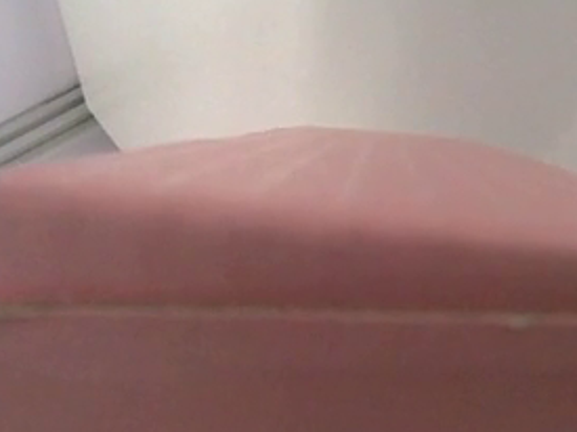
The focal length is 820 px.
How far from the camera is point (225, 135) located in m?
0.543

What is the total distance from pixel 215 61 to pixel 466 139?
8.51 inches

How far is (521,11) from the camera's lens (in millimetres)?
244

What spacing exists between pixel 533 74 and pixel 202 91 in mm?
305

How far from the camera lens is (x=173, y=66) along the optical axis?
55.0cm

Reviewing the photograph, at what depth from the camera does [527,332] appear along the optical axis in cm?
4.5

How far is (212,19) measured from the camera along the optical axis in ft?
1.478

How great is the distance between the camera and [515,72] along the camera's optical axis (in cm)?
26.2

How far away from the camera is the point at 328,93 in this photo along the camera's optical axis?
0.384 meters

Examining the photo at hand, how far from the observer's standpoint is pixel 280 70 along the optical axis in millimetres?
414

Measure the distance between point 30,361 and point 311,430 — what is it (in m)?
0.016

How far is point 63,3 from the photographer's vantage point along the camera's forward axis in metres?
0.689

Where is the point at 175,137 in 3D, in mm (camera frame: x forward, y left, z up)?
(643, 83, 57)

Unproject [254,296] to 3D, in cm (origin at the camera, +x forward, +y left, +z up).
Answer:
(5.2, 0.2, -0.5)

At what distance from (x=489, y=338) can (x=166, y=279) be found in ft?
0.067

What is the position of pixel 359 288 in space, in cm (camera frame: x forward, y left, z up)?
(5.1, -0.5, -0.5)
